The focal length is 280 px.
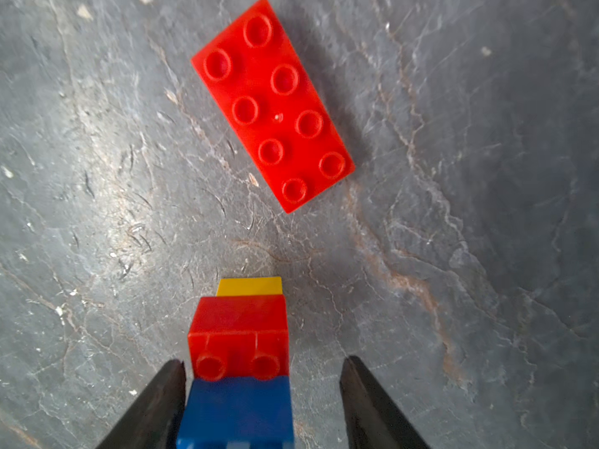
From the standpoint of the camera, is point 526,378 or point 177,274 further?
point 526,378

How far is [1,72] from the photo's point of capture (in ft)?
0.328

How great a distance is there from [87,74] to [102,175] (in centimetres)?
3.9

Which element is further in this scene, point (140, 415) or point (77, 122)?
point (77, 122)

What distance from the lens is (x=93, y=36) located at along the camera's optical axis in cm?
10.1

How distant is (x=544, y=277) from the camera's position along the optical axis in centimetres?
16.2

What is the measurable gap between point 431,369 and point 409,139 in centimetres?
12.6

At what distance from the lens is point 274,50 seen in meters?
0.094

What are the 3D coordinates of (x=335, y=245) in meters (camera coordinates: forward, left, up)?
(0.144, -0.017, -0.010)

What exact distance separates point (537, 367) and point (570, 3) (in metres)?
0.170

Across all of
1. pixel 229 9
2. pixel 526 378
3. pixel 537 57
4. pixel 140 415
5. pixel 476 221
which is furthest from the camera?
pixel 526 378

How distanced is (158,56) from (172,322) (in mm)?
122

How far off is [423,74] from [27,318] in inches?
8.91

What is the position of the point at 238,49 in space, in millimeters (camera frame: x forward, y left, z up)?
(92, 21, 55)

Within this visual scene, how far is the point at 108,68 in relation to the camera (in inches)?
4.14

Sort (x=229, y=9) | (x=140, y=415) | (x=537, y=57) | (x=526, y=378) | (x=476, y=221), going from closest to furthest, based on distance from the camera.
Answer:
(x=140, y=415)
(x=229, y=9)
(x=537, y=57)
(x=476, y=221)
(x=526, y=378)

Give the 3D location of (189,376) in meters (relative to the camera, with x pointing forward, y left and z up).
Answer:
(0.159, 0.065, -0.083)

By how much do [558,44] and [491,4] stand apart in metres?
0.032

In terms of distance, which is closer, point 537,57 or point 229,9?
point 229,9

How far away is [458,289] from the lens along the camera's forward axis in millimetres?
160

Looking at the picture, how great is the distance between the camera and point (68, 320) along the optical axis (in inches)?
5.55

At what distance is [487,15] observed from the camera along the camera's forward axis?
11.8 cm

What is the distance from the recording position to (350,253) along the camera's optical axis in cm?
14.6
